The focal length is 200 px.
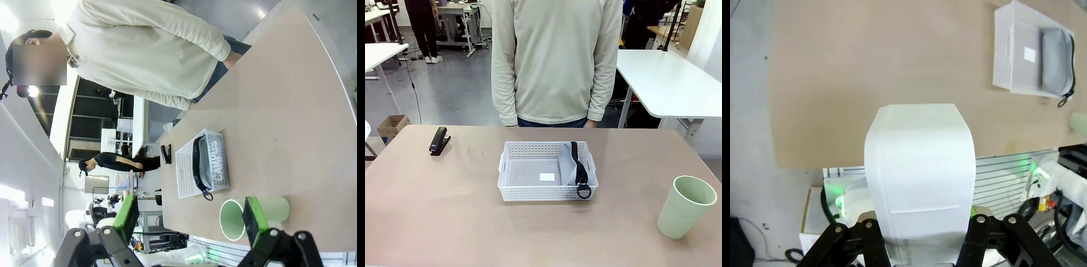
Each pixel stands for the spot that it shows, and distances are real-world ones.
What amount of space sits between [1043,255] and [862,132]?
1.223 ft

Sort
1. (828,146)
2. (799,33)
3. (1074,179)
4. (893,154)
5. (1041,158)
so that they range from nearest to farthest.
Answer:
(893,154) < (799,33) < (828,146) < (1074,179) < (1041,158)

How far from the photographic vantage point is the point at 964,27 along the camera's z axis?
0.390 meters

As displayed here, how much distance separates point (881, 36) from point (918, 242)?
36.1 centimetres

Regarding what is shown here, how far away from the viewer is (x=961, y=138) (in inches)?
3.20

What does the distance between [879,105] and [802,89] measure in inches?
6.15

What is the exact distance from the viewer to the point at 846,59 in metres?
0.348

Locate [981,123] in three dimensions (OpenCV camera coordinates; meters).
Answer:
(0.180, -0.033, 0.476)

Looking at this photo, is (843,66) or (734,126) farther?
(734,126)

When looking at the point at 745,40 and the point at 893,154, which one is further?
the point at 745,40

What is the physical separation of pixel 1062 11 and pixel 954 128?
773mm

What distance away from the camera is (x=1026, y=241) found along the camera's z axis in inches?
3.04

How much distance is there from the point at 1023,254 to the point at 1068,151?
7.759 ft

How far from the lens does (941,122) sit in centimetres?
9.1

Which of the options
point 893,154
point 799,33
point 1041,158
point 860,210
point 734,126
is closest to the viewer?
point 893,154

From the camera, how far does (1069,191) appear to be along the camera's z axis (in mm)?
633

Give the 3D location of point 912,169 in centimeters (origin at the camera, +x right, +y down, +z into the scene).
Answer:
(0.2, 1.3, 7.8)

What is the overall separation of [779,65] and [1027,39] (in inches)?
23.51

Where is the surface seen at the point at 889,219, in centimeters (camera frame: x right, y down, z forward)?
(-0.9, 3.8, 8.7)

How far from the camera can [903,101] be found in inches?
15.90

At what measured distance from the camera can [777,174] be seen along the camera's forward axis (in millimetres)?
1197

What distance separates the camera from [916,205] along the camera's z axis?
0.277 feet

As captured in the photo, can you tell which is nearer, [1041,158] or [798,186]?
[1041,158]
